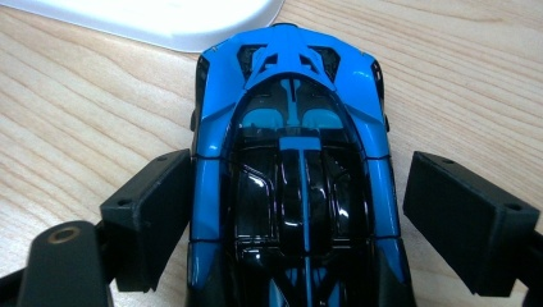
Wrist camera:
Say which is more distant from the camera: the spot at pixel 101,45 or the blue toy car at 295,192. The spot at pixel 101,45 is more distant.
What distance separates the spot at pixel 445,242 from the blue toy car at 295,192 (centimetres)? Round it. That's roughly 4 cm.
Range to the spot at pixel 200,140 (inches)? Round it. The camera is 3 in from the spot at pixel 200,140.
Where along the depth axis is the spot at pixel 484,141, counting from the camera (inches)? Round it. Looks like 5 in.
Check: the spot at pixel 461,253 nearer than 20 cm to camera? Yes
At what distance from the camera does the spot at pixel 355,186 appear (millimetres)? Estimated at 75 mm.
